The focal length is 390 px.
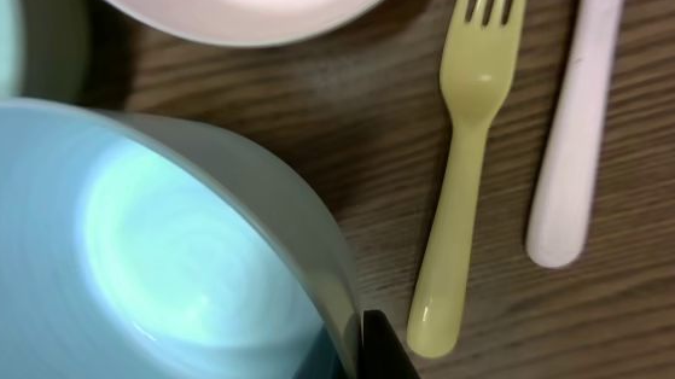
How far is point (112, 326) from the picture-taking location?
122mm

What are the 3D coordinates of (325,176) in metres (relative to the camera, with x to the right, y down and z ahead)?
(-0.005, -0.005, 0.159)

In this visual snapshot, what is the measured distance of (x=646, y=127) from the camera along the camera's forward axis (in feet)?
0.463

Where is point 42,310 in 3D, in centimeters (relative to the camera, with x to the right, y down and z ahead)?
(-8.3, 3.4, 11.3)

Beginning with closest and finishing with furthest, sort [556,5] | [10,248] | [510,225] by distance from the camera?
[10,248]
[556,5]
[510,225]

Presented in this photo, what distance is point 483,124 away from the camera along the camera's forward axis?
140 millimetres

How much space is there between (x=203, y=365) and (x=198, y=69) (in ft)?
0.345

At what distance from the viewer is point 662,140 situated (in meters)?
0.142

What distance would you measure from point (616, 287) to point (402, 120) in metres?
0.117

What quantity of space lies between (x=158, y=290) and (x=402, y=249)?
93 mm

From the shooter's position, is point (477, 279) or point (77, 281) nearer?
point (77, 281)

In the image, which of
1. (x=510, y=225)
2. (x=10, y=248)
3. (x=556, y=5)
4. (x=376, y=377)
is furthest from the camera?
(x=510, y=225)

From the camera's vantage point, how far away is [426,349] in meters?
0.173

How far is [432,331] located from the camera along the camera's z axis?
0.169 m

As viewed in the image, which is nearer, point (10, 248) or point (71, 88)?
point (10, 248)

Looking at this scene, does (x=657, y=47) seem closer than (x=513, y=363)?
Yes

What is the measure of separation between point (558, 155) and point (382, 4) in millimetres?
84

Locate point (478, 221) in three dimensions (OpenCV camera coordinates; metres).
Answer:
(0.058, 0.013, 0.158)

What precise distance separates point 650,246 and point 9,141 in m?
0.218

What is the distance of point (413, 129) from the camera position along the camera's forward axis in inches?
5.90

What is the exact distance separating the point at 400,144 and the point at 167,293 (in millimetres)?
96

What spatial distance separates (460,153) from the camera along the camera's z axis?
14.3cm

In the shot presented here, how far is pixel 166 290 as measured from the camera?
122mm
